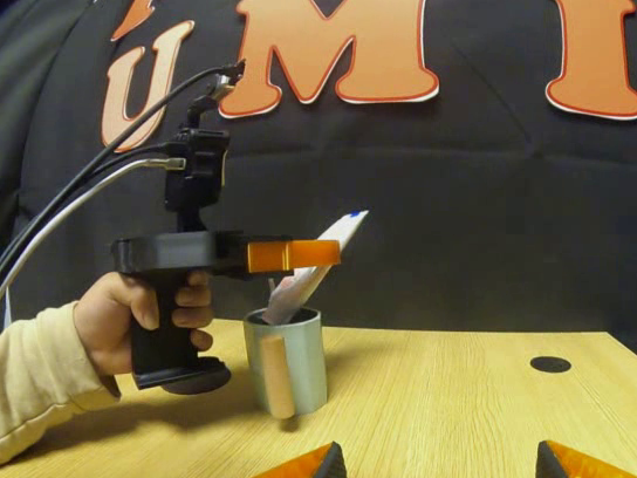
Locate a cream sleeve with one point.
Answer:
(9, 387)

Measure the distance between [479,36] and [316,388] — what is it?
55.1cm

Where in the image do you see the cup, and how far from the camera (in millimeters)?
(285, 360), 291 millimeters

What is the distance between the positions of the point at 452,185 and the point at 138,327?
427 millimetres

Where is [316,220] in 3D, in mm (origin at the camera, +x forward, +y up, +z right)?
(569, 31, -4)

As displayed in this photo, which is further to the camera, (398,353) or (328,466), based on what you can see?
(398,353)

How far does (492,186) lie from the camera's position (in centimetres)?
47.0

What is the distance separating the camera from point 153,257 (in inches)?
8.87

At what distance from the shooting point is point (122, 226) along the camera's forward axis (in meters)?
0.719

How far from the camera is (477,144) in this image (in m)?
0.466

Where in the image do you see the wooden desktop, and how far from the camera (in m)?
(443, 421), 0.282 m

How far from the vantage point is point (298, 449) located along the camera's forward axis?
259 millimetres

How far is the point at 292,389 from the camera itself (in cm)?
32.0

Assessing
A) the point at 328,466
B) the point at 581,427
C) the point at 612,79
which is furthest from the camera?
the point at 612,79

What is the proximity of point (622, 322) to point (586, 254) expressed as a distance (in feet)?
0.498

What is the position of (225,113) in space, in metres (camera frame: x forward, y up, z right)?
(0.585, 0.237, -0.168)

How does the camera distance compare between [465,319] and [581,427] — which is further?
[465,319]

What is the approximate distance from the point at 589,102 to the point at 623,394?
443 mm

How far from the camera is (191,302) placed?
0.914ft

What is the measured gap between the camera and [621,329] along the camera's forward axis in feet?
1.404
